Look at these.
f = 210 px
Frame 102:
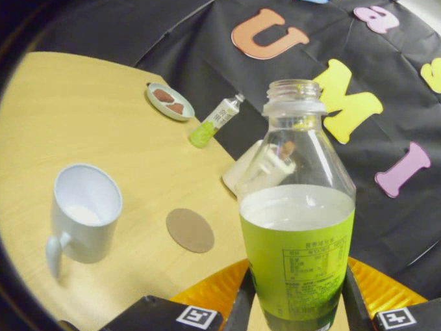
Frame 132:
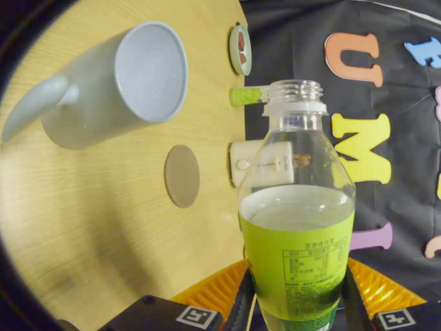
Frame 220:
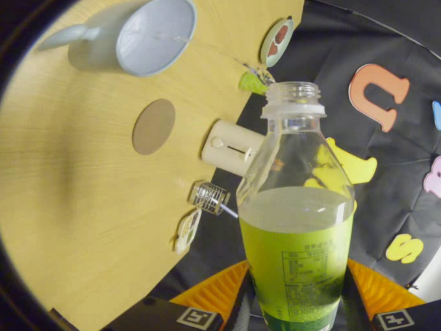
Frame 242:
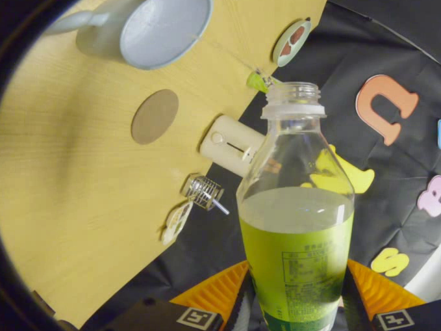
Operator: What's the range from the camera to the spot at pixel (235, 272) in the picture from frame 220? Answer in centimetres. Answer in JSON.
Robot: {"value_cm": 11.9}
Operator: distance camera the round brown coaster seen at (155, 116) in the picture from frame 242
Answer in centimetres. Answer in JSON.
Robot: {"value_cm": 40.2}
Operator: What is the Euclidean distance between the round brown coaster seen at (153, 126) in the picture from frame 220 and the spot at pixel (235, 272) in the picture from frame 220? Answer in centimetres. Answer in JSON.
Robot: {"value_cm": 36.6}
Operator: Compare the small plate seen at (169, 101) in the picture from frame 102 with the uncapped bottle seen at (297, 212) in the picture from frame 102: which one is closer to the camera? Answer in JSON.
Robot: {"value": "uncapped bottle"}
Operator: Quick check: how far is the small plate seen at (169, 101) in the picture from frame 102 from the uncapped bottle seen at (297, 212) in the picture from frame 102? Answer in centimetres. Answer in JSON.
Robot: {"value_cm": 76.3}
